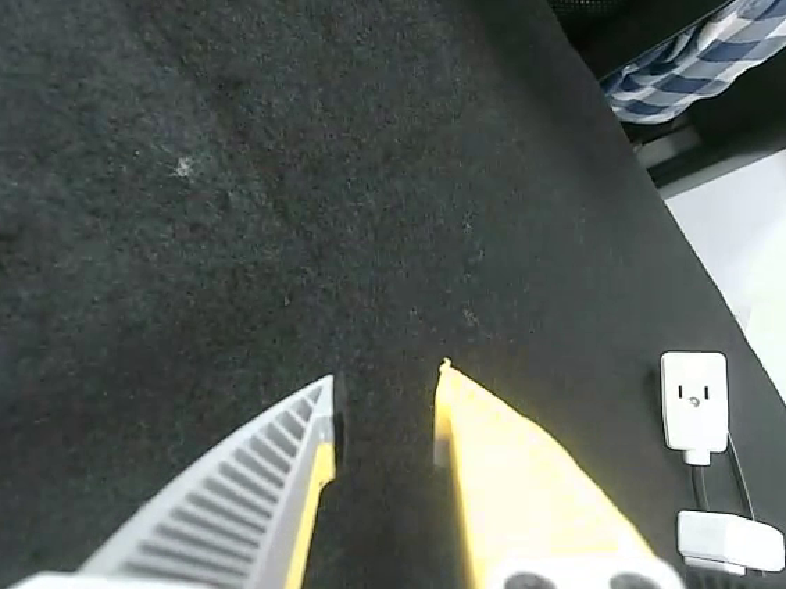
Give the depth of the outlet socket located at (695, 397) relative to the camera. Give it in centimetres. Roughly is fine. approx. 31 centimetres
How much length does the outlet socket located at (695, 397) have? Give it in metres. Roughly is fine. approx. 0.06 metres
